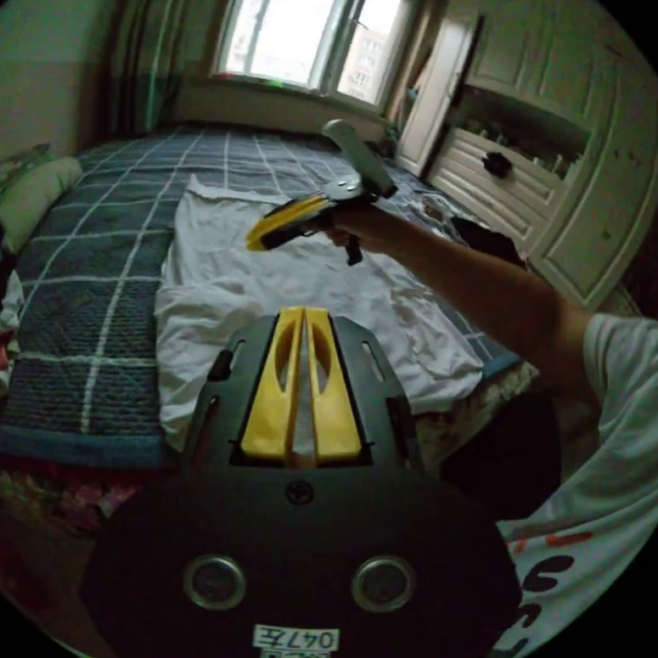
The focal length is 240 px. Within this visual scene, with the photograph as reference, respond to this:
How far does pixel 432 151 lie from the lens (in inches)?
56.66

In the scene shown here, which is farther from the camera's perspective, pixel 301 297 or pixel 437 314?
pixel 437 314

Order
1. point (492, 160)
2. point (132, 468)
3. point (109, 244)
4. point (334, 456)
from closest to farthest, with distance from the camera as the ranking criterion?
point (334, 456)
point (132, 468)
point (109, 244)
point (492, 160)

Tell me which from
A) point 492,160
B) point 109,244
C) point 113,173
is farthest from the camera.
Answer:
point 492,160

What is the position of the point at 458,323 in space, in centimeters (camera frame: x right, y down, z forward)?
(33.2, -1.1, 57.3)

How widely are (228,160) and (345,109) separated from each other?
1318 millimetres

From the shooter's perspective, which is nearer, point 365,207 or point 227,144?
point 365,207

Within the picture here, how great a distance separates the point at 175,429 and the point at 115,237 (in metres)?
0.461

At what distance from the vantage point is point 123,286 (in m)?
0.315

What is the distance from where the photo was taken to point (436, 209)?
1037 millimetres

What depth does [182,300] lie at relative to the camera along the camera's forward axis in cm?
32.1

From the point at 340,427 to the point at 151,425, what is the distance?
0.272 meters

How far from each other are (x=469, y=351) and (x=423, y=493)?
54.9cm

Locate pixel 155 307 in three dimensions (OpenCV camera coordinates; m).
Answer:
(-0.263, -0.028, 0.305)

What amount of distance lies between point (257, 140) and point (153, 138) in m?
0.683

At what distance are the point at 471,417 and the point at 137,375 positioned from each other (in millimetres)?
563

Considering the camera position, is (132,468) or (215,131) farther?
(215,131)

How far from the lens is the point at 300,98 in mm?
1261

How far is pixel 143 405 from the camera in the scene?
230 mm

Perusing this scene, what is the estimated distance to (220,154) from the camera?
86.7 centimetres

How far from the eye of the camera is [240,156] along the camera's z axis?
0.908 meters

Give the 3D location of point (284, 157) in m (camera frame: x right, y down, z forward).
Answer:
(-0.220, -0.921, 1.072)

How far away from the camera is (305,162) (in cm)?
110.8
